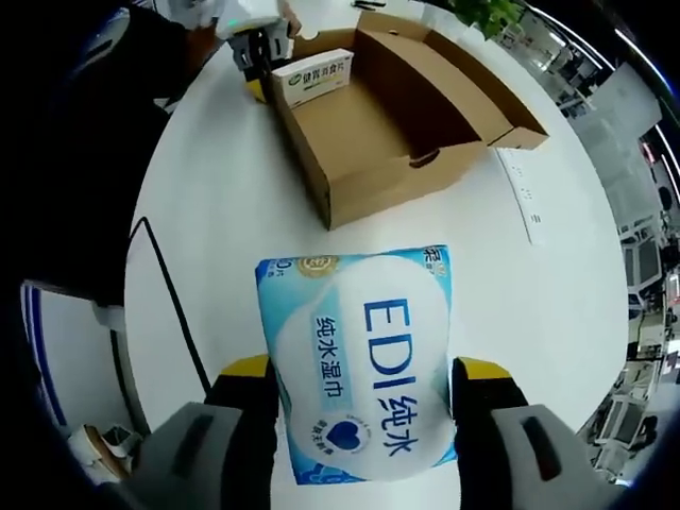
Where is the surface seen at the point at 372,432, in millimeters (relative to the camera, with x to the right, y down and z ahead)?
(7, 73, 73)

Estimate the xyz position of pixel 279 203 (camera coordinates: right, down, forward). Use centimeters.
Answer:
(-8.1, -5.9, 22.2)

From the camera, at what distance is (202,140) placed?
23.3 cm

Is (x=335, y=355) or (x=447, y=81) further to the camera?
(x=447, y=81)

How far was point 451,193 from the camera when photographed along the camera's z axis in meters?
0.248

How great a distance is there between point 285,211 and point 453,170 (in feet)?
0.574

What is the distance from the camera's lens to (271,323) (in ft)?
0.285

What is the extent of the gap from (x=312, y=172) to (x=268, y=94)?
219 mm

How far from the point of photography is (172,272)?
19.1cm

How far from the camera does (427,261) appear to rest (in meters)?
0.092

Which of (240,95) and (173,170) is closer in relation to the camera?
(173,170)

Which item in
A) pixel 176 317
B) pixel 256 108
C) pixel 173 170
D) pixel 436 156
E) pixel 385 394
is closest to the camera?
pixel 385 394

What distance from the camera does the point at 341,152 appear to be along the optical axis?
24.1 centimetres

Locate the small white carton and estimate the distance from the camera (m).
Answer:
(311,77), 0.219 m

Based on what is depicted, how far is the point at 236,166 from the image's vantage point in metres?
0.228

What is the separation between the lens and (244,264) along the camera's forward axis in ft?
0.672

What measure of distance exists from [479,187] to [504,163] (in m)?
0.094

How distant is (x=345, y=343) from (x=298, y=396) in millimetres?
31
